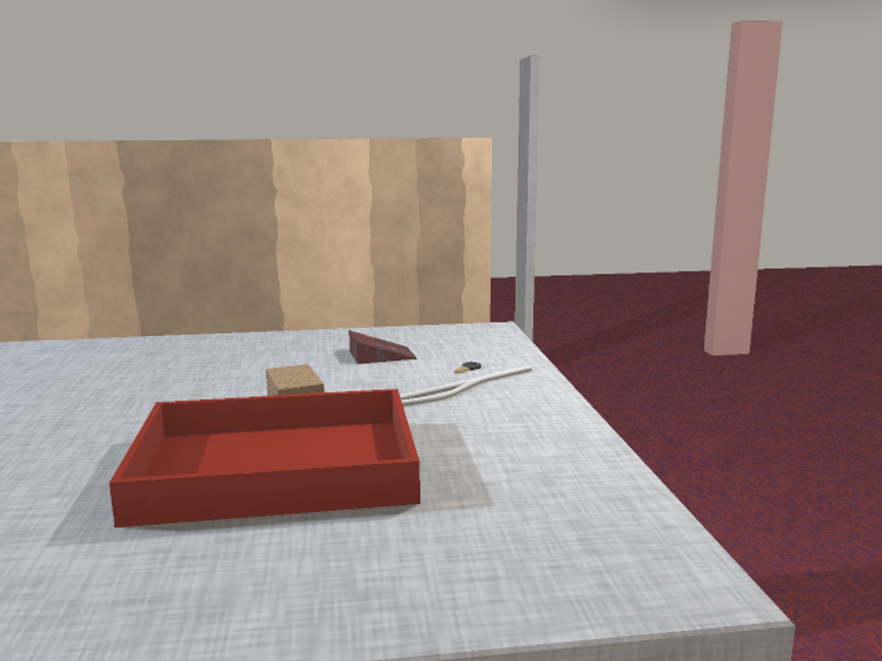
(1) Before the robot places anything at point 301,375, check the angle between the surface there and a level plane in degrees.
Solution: 0
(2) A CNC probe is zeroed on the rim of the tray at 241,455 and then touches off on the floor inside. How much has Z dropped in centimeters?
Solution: 2.7
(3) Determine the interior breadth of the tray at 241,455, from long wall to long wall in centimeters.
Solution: 14.1
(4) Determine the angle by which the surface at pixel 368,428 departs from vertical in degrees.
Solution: 89
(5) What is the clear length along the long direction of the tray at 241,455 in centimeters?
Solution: 19.0
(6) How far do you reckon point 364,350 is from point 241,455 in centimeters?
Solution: 26.4
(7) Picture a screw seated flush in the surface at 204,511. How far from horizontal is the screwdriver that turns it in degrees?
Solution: 0
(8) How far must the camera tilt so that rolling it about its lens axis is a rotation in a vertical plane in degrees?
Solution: 15
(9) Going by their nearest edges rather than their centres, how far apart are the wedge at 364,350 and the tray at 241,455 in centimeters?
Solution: 18.0
